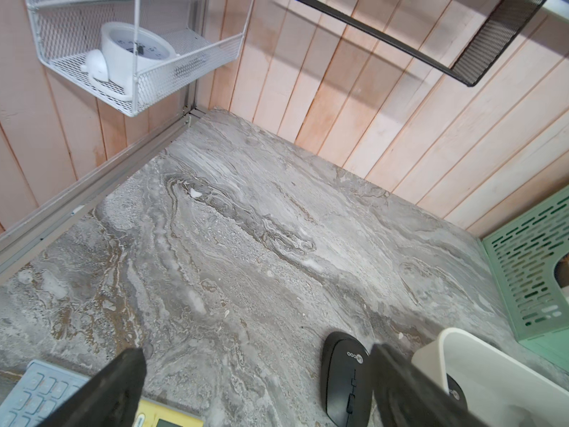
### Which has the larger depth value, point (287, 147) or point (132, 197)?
point (287, 147)

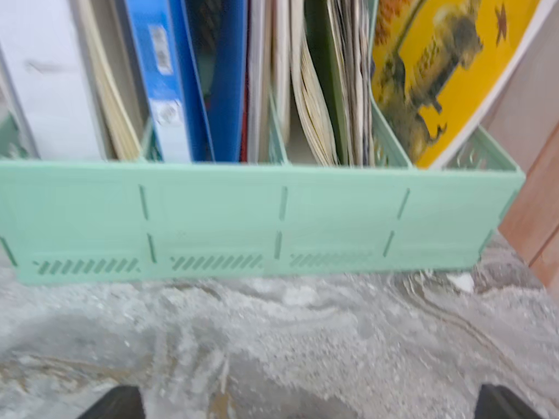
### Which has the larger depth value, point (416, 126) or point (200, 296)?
point (416, 126)

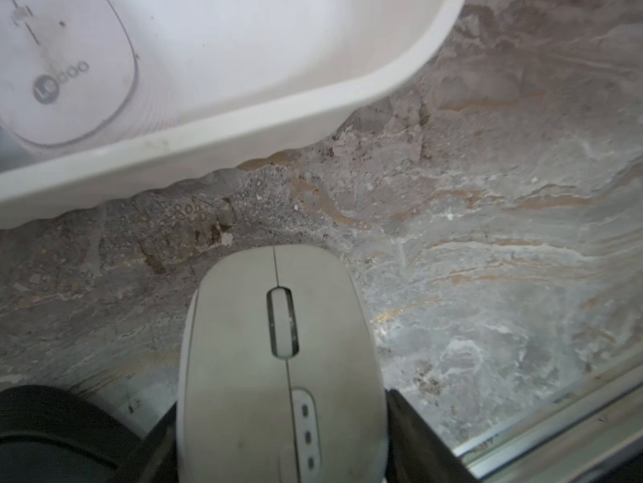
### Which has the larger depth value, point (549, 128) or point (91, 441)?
point (549, 128)

